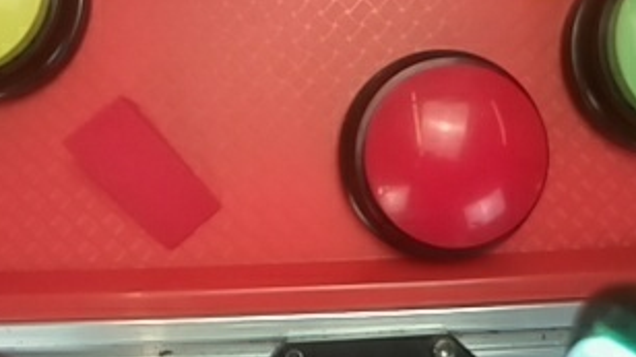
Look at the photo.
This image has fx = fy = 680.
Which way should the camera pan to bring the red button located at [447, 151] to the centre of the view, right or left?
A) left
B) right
B)
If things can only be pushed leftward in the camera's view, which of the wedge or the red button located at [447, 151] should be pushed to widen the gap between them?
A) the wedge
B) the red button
A)
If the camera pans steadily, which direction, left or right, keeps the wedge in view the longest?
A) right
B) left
B)
